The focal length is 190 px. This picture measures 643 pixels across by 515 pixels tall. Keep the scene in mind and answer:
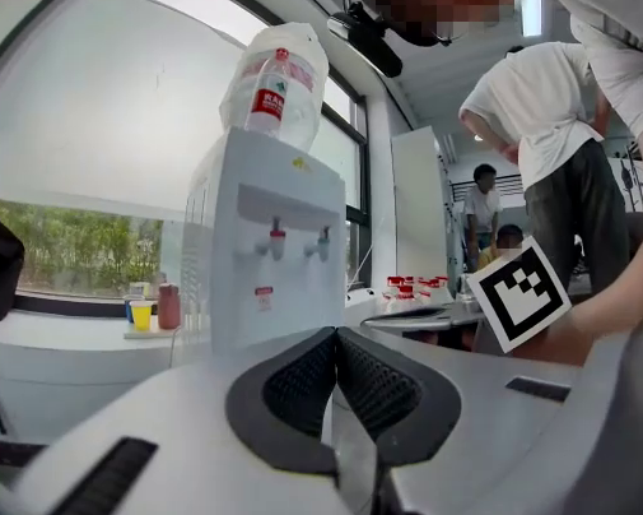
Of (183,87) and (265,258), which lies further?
(183,87)

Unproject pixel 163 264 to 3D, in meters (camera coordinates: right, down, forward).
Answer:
(-0.668, 0.045, 0.700)

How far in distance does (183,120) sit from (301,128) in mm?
723

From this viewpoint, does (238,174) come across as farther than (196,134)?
No

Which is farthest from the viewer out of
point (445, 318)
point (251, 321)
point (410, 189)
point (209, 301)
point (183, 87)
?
point (410, 189)

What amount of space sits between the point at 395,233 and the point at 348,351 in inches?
63.68

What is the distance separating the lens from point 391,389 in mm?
68

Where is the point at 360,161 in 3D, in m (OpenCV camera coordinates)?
(0.386, -0.949, 1.729)

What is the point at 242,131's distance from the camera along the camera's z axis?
0.809 ft

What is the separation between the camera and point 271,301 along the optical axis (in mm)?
333

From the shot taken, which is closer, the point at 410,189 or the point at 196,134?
the point at 196,134

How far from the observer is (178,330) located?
51.1 cm

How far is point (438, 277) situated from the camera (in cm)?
114.3

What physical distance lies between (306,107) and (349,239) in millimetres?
1376

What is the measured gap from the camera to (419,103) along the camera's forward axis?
81.36 inches

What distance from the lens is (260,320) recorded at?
1.037 ft

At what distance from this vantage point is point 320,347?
0.093 metres

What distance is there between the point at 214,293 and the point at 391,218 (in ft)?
5.229

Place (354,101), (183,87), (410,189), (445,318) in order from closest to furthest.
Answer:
(445,318) → (183,87) → (410,189) → (354,101)

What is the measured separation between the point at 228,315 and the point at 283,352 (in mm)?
208

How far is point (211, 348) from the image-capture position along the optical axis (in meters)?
0.237

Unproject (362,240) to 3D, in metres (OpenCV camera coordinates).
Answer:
(0.382, -0.158, 1.770)

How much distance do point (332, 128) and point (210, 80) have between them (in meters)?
1.013
